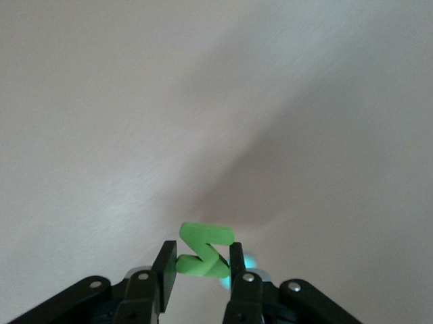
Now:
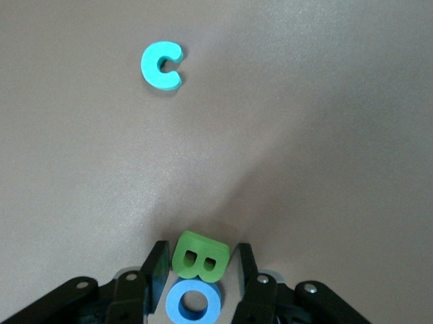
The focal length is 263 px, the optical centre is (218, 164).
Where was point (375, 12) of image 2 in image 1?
[406, 240]
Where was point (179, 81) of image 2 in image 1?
hidden
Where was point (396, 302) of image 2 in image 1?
out of view
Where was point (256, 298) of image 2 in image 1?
on the gripper
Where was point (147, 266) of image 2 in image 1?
on the gripper
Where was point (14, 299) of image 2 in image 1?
out of view
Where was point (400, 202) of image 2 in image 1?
out of view
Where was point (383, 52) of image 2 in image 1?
[409, 268]
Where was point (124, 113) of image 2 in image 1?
[214, 293]
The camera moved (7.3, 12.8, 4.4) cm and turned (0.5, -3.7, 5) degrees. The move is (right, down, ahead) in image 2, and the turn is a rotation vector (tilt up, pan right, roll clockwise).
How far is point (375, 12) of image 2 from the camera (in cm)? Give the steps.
Match in image 1: (406, 240)
Lens distortion: small
With the camera's turn undone = (406, 240) rotated by (-0.5, 3.7, -5) degrees = (440, 228)
Disparity in y = 228 − 12 = 216 px
Pixels from centre = 228 − 164 = 64 px
Depth = (focal length × move down − pixels from centre × move ahead) / disparity = (263 × 12.8 − 64 × 4.4) / 216 = (3366.4 − 281.6) / 216 = 3084.8 / 216 = 14.3 cm
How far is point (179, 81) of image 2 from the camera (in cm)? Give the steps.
Match in image 1: hidden, so can't triangulate
Depth ≈ 14.2 cm
